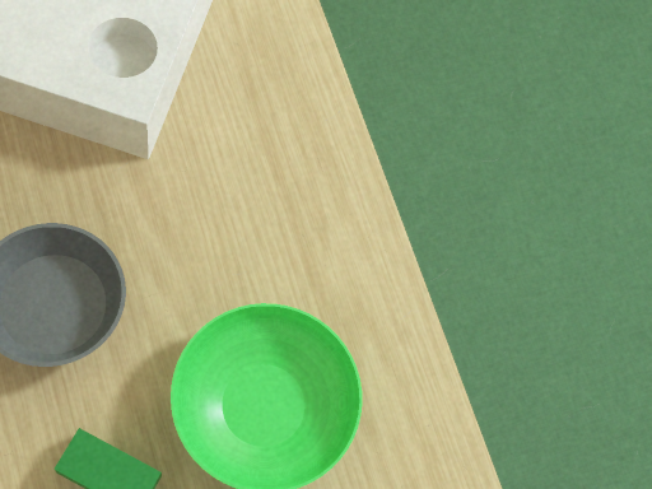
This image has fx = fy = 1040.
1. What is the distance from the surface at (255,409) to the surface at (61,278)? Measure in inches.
6.2 inches
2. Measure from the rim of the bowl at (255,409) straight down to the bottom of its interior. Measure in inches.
1.2 inches
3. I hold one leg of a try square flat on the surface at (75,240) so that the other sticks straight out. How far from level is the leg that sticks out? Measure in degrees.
24 deg
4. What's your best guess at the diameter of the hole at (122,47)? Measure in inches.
1.8 inches
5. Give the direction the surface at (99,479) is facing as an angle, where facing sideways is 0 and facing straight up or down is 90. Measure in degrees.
90 deg
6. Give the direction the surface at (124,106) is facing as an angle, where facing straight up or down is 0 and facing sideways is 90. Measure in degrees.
0 deg
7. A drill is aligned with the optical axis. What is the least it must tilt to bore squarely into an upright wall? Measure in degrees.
68 deg
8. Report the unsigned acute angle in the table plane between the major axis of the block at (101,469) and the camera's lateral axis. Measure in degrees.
27 deg
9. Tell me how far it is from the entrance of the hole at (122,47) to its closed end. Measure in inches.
0.9 inches
